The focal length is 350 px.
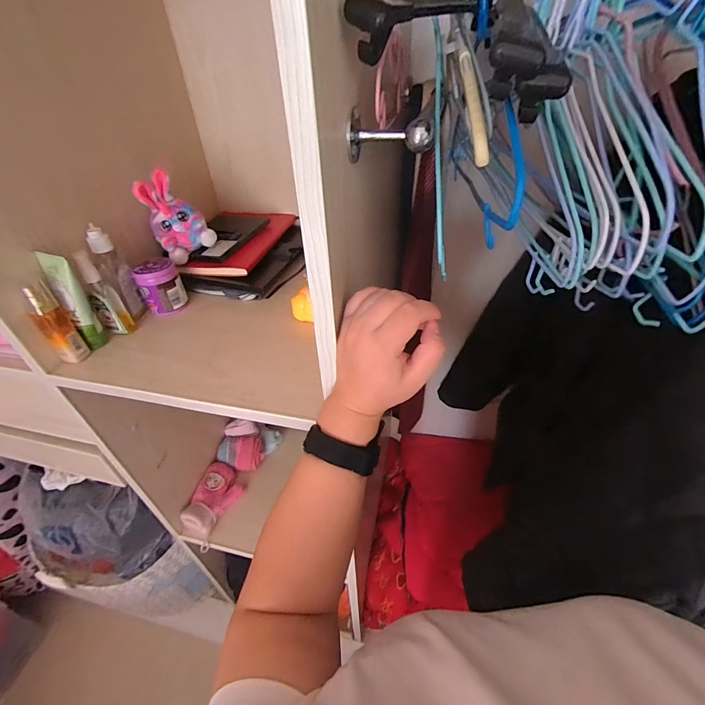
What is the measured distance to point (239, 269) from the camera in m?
0.60

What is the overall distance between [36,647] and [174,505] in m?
0.81

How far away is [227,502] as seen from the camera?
34.02 inches

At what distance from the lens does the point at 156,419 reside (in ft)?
2.34

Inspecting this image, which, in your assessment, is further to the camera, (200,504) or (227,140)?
(200,504)

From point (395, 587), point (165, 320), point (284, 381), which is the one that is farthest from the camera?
point (395, 587)

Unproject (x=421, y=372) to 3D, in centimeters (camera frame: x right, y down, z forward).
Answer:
(5.7, 1.7, 29.2)

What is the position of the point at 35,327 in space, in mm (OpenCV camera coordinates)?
(-401, -31, 447)

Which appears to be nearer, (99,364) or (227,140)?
(99,364)

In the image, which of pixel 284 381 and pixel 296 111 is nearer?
pixel 296 111

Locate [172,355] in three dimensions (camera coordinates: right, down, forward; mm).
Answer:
(-266, 5, 524)

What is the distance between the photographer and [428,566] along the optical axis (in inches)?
37.06

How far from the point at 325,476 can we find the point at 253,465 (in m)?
0.69

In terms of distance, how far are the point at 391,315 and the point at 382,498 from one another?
96.6 cm

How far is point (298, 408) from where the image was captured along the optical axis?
0.43 metres

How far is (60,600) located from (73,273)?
50.33 inches

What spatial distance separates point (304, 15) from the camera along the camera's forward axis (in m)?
0.18

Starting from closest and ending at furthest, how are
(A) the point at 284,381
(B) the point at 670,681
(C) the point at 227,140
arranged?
1. (B) the point at 670,681
2. (A) the point at 284,381
3. (C) the point at 227,140

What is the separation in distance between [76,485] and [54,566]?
0.18 metres

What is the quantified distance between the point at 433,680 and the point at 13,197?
0.63 m

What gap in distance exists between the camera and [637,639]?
206 mm

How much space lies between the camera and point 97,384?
47.9 centimetres

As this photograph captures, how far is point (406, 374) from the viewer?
292 millimetres
